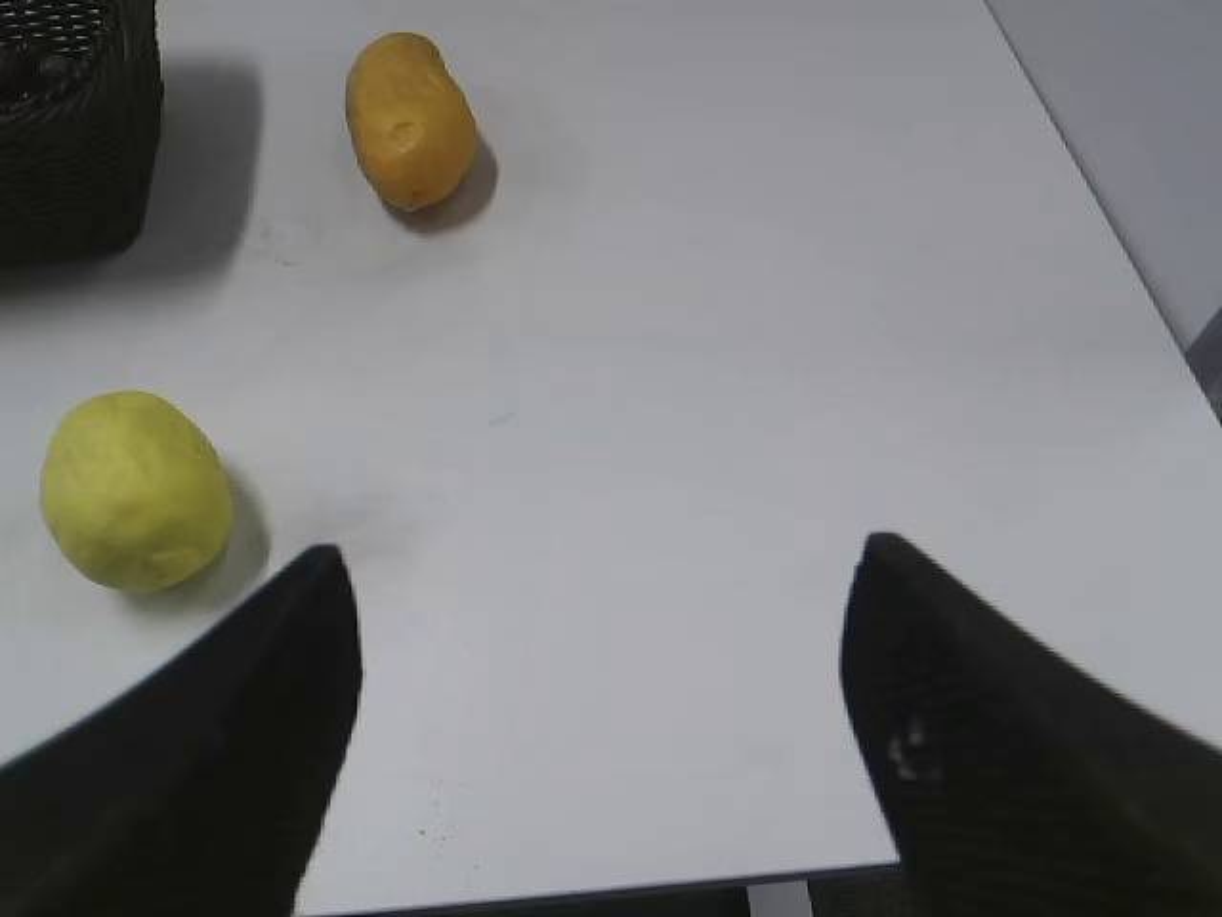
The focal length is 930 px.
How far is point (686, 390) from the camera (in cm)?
38.7
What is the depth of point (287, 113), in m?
0.51
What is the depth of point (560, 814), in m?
0.30
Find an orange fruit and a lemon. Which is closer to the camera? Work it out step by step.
Orange fruit: at (411, 121), depth ≈ 40.9 cm
Lemon: at (134, 490), depth ≈ 31.2 cm
Depths: 31.2 < 40.9
Closer: lemon
